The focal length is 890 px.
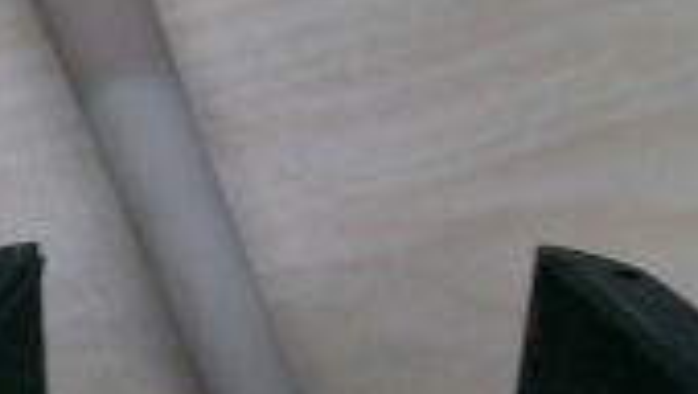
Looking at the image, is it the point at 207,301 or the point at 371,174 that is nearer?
the point at 207,301

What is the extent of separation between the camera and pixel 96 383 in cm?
13.5

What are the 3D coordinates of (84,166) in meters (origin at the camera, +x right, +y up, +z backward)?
(-0.044, 0.005, -0.147)

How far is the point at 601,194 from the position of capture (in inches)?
6.07

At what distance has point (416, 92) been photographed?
157 millimetres

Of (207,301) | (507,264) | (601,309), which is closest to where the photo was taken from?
(601,309)

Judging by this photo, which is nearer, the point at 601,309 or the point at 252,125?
the point at 601,309

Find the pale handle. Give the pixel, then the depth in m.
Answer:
(178,211), 0.127 m

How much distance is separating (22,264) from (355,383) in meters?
0.06

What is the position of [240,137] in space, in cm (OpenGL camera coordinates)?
(-1.9, 1.0, -15.1)

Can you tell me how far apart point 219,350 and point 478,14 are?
77mm

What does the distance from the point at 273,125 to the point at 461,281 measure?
0.133 feet

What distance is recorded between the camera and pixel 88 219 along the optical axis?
14.4 centimetres

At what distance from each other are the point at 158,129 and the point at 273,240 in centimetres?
2.8

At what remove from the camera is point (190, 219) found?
127mm

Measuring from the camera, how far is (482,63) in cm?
16.0

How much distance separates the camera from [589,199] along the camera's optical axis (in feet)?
0.50

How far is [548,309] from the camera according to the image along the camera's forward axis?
0.10m
